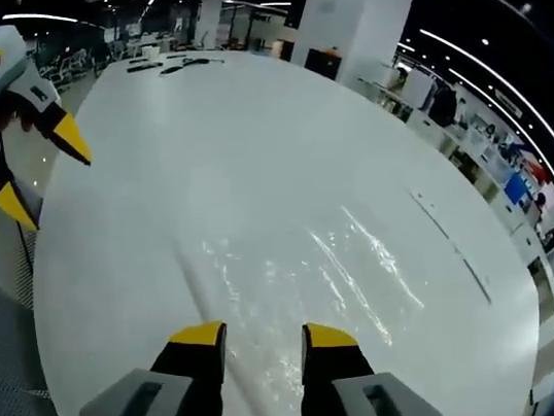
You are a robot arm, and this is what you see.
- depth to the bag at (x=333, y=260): 22.2 cm
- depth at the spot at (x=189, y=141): 31.0 cm
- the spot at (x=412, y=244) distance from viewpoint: 27.5 cm
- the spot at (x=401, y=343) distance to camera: 16.7 cm
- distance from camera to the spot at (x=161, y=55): 94.5 cm
